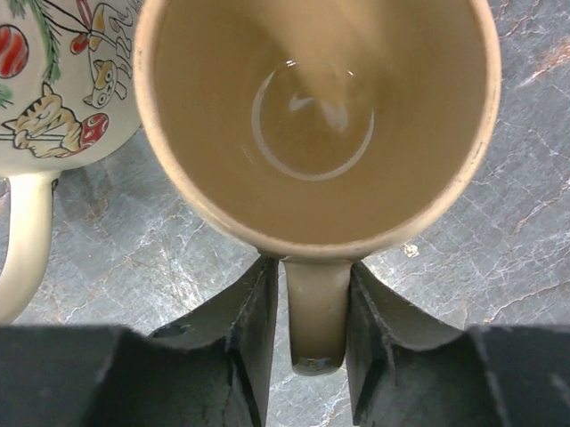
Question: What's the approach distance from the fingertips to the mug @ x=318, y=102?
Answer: about 5.8 centimeters

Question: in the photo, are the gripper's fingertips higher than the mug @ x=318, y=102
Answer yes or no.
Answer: no

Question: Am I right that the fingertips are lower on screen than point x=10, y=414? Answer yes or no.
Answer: no

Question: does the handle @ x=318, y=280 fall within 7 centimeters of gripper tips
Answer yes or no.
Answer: yes

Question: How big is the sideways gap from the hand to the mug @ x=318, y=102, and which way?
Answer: right 0.4 centimeters

